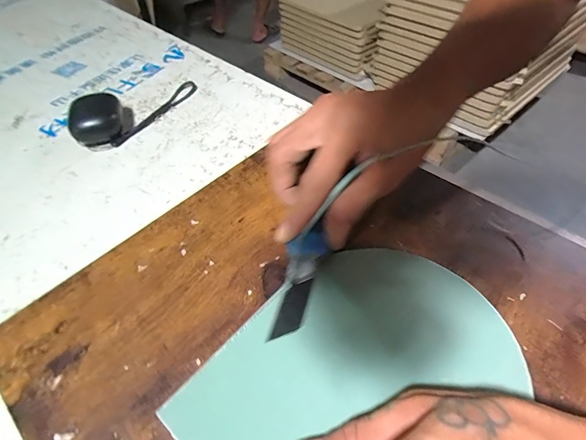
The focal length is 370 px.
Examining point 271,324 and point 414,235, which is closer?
point 271,324

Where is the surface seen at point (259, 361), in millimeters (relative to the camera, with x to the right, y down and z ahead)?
(-19, 79, 203)

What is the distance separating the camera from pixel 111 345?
0.23 metres

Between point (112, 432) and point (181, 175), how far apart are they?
201 millimetres

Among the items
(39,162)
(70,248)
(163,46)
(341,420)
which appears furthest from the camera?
(163,46)

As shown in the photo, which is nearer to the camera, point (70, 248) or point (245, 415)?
point (245, 415)

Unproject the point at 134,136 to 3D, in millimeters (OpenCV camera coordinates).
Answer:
(-159, -84, 367)

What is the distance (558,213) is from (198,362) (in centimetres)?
203.9

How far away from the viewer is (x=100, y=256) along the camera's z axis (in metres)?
0.27

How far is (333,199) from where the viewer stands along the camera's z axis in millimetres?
244

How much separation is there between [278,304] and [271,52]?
2.31 meters

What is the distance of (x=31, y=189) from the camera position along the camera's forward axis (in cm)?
32.2

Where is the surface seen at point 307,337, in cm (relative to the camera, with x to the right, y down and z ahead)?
(0.9, 6.8, 21.1)

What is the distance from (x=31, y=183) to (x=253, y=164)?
0.20 metres

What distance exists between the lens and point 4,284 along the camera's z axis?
10.19 inches

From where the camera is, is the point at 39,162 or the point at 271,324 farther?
the point at 39,162

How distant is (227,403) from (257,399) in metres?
0.01

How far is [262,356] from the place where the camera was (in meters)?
0.20

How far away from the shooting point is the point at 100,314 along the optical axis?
0.24 m

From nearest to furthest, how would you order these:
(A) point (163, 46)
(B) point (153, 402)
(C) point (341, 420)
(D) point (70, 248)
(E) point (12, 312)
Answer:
(C) point (341, 420) < (B) point (153, 402) < (E) point (12, 312) < (D) point (70, 248) < (A) point (163, 46)

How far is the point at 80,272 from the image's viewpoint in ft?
0.85

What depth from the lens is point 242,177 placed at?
12.63 inches

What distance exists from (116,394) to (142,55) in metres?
0.44
